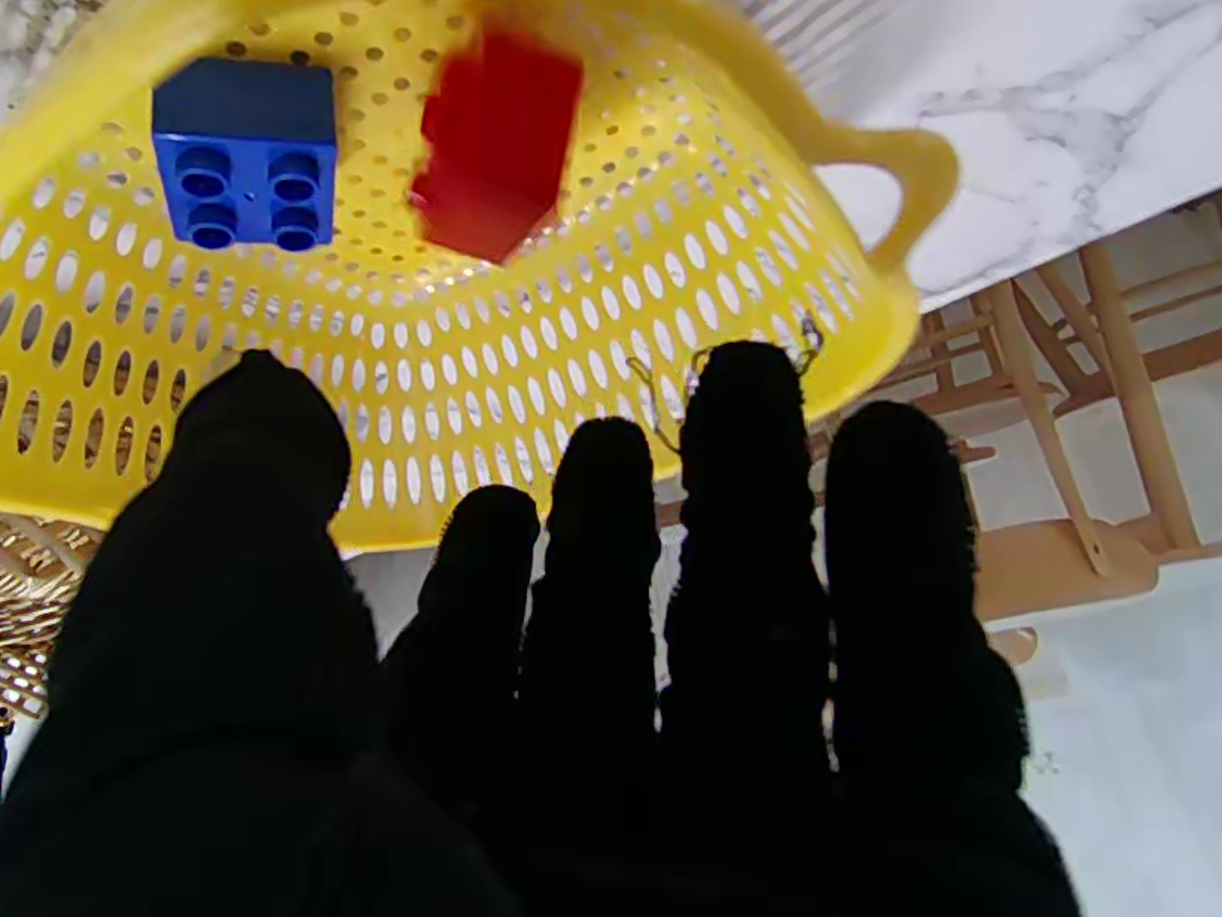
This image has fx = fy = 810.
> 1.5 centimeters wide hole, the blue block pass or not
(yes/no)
no
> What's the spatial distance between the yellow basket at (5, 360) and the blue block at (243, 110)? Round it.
7 centimeters
